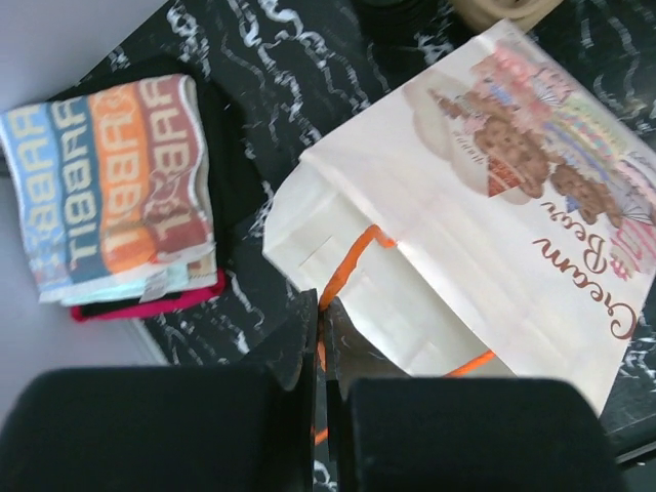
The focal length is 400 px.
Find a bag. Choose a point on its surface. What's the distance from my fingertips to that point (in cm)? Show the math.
Where the fingertips would meet: pixel (324, 301), depth: about 14.9 cm
Bag: pixel (484, 164), depth: about 24.5 cm
Ahead = object depth - fingertip depth = 24.5 - 14.9 = 9.6 cm
Right of the fingertips: about 9.7 cm
Down from the fingertips: about -7.2 cm
Total distance = sqrt(ahead^2 + right^2 + down^2) = sqrt(9.6^2 + 9.7^2 + (-7.2)^2) = 15.4 cm
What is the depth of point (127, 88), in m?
0.46
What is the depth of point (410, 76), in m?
0.44
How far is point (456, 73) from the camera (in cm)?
28.2
